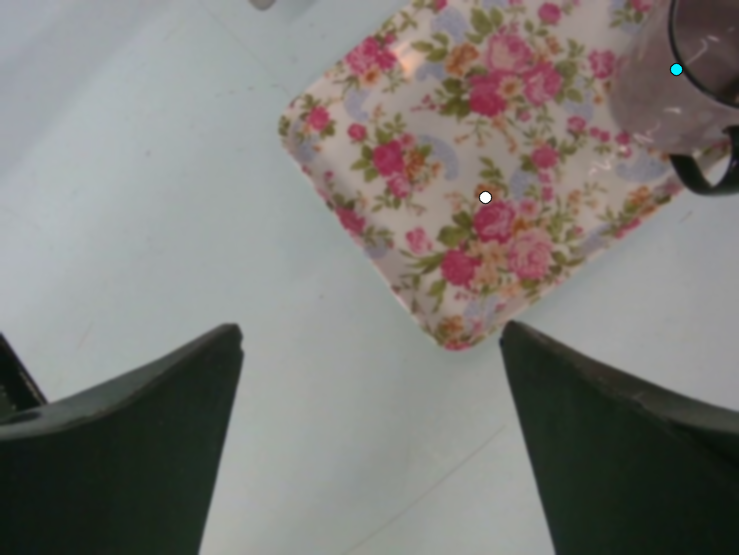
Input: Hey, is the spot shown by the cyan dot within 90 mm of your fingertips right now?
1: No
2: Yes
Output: 1
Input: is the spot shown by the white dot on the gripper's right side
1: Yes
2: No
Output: 1
